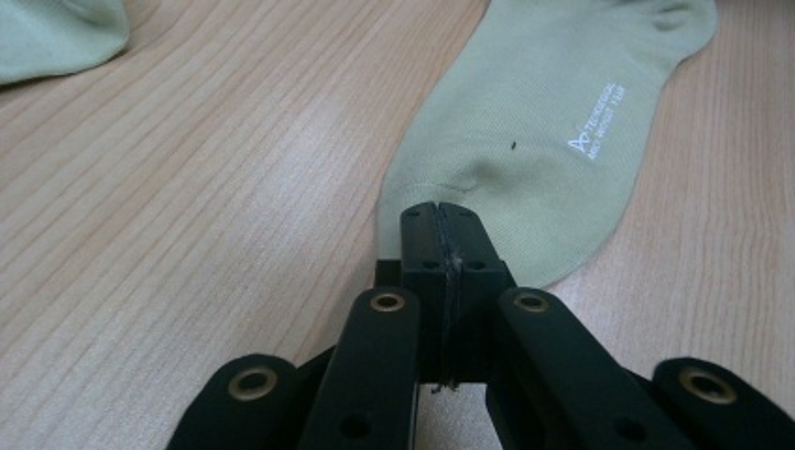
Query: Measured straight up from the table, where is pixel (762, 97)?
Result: About 0.0 cm.
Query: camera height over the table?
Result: About 10.4 cm.
